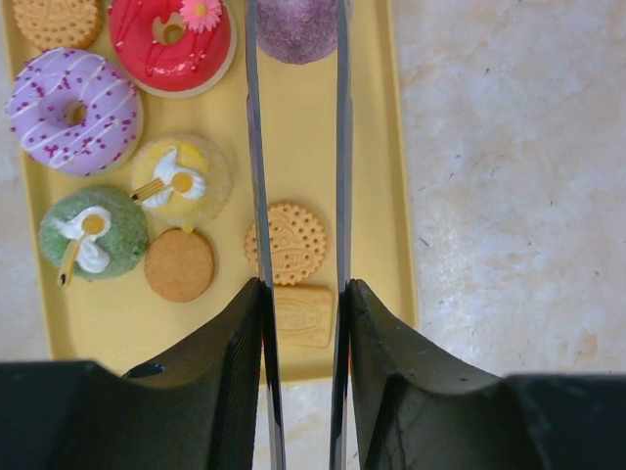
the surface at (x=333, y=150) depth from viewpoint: 25.5 cm.
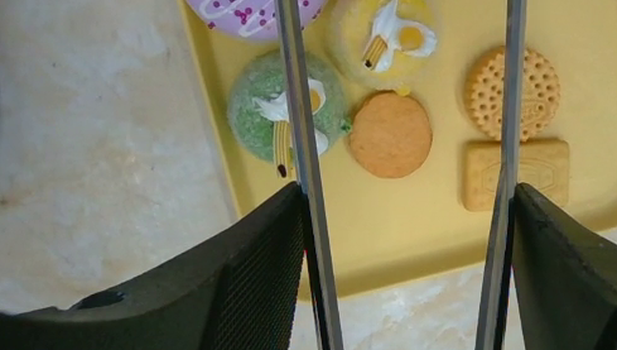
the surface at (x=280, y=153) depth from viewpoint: 24.4 cm.
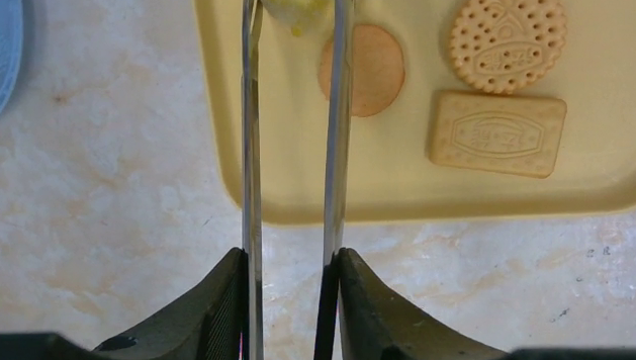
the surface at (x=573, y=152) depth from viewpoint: 21.4 cm.
